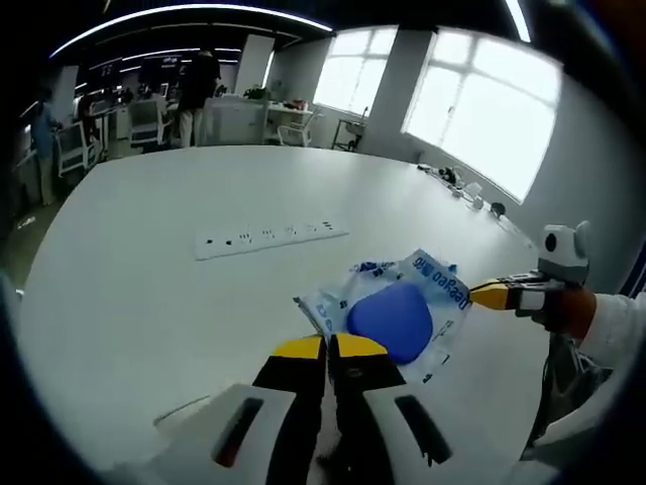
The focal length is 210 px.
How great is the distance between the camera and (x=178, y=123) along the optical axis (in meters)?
1.755

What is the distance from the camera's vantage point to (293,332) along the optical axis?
230 mm

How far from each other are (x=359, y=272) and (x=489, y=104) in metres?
2.542

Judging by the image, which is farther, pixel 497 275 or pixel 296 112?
pixel 296 112

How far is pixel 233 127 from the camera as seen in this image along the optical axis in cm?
115.6

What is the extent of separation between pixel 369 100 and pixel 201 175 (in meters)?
3.175

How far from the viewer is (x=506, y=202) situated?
1.565 metres

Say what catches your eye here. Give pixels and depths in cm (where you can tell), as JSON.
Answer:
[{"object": "white table", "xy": [151, 283], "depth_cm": 20.9}, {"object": "clear plastic packet", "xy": [440, 288]}, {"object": "white power strip", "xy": [271, 235], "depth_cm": 35.8}]

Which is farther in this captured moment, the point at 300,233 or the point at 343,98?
the point at 343,98

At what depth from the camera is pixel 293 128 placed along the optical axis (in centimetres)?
237.1

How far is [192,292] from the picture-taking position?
0.226 meters

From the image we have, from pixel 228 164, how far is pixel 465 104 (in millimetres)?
2491

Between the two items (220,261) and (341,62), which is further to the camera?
(341,62)

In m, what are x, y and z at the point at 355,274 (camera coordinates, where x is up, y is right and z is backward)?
(-0.032, 0.025, -0.200)

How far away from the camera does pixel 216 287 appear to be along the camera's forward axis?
24.6 cm

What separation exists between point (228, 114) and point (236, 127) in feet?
0.371

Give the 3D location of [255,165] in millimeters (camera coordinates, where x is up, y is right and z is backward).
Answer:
(231, -227, -600)

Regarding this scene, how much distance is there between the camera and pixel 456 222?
690 millimetres
